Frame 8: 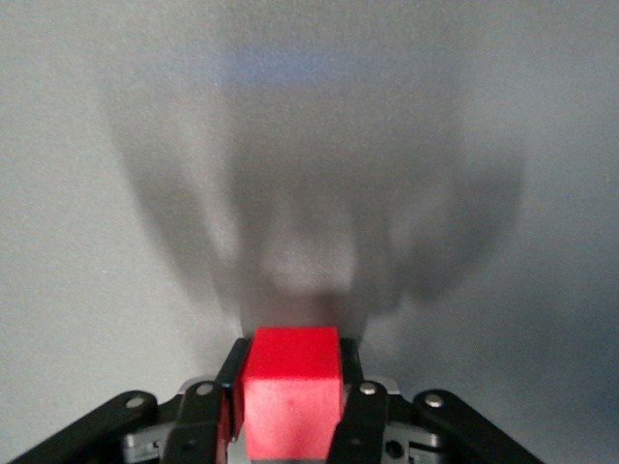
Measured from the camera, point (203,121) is 12.3cm away.
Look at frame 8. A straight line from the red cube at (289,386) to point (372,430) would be 3.8cm long.
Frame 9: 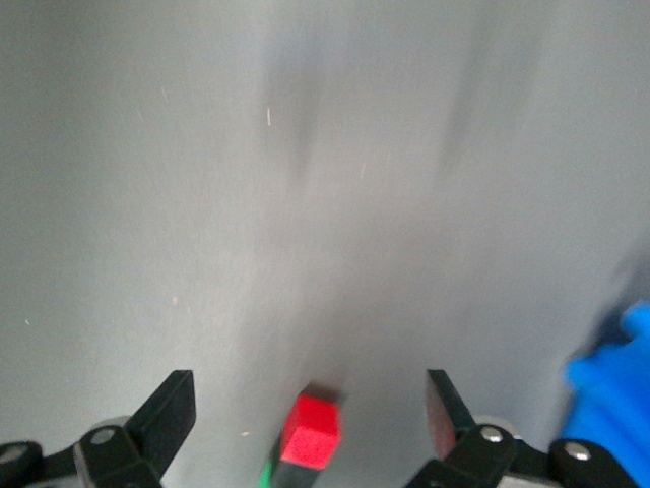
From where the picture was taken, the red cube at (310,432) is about 28.3cm away.
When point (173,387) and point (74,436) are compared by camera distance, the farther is point (74,436).
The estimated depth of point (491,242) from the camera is 28.4cm.
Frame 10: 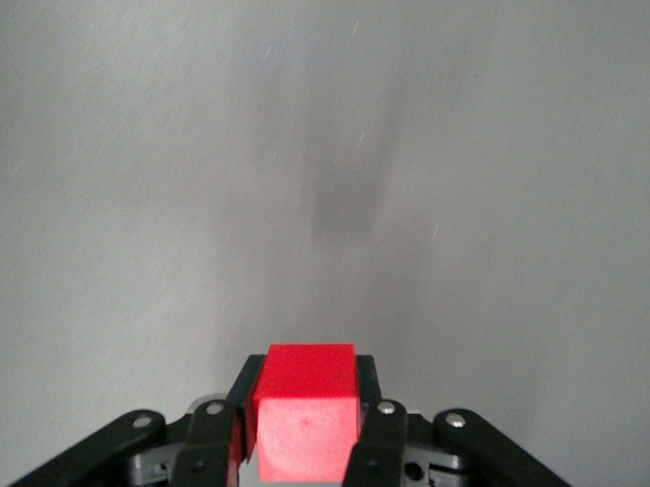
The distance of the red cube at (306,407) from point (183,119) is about 16.6cm.
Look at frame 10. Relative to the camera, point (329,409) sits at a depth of 12.3cm.
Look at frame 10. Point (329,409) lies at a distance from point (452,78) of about 20.3cm.
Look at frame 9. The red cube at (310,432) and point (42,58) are 29.3cm apart.
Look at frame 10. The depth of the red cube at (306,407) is 12.3cm.
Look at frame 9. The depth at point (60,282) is 27.0cm.
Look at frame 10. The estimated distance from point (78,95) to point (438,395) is 30.0cm.
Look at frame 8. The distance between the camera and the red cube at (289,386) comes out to 12.1cm.
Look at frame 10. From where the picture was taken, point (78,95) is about 20.1cm away.
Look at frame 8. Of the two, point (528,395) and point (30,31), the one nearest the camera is point (30,31).
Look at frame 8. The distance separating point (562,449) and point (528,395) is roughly 3.9cm.
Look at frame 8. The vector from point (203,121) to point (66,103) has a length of 4.5cm.
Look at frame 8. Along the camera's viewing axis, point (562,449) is 17.8cm out.
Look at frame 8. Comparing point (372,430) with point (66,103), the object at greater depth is point (66,103).
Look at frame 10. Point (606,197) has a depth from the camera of 27.8cm.
